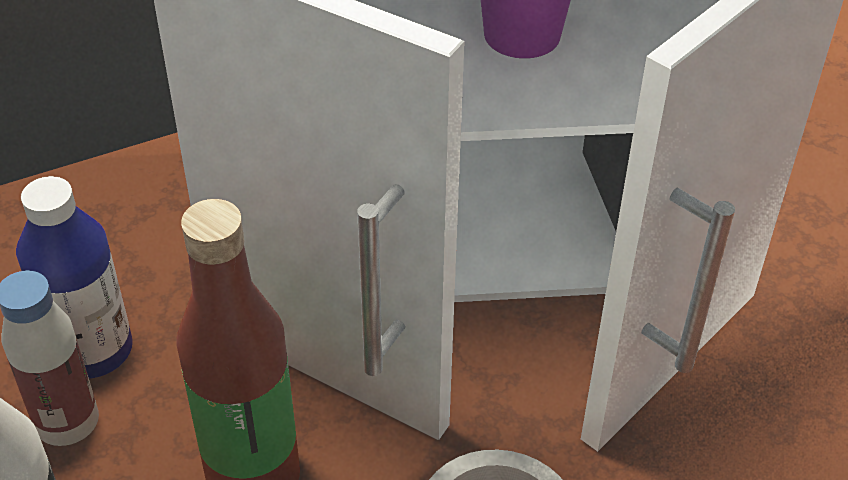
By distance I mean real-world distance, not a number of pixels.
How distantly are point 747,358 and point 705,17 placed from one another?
33.3 centimetres

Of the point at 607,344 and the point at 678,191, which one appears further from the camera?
the point at 607,344

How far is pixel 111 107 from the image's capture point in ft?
3.731

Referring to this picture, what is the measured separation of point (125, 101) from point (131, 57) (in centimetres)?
4.8

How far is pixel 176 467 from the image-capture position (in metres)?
0.804

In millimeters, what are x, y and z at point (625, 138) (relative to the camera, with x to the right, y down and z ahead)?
(151, -76, 939)

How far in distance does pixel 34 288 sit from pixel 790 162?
1.555 ft

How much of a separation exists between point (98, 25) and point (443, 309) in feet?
1.663

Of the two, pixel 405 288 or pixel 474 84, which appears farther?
pixel 474 84

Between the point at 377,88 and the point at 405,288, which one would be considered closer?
the point at 377,88

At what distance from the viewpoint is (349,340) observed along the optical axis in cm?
79.5

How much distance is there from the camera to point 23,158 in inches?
44.54

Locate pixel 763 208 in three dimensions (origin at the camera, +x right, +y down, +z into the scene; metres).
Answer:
(0.219, -0.020, 0.810)

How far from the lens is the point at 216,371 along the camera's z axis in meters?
0.679

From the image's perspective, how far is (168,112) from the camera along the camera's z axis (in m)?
1.171

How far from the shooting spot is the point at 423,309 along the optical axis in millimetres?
731

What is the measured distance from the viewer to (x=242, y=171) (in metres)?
0.738
